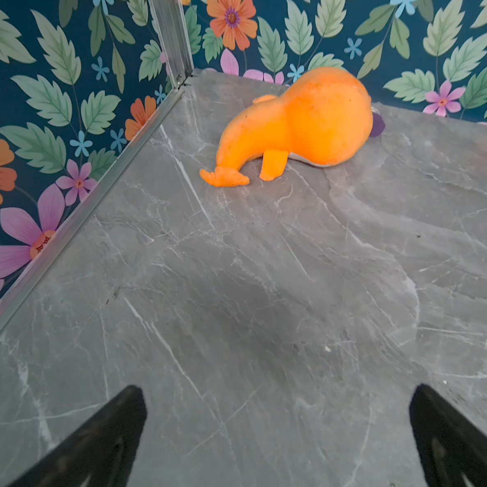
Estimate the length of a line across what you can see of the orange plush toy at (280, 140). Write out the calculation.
Physical span ≈ 21.9 cm
Opposite edges: (204, 180), (368, 94)
Span in pixels = √((368 − 204)² + (180 − 94)²) = 185 px
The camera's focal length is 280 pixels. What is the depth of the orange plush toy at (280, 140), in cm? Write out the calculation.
Distance from the camera = focal length × physical span / span in pixels = 280 × 21.9 / 185 = 33.1 cm
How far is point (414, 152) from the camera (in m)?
0.41
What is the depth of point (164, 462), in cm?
21.1
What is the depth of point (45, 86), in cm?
31.6
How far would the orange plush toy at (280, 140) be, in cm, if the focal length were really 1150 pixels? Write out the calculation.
Distance from the camera = focal length × physical span / span in pixels = 1150 × 21.9 / 185 = 136.1 cm
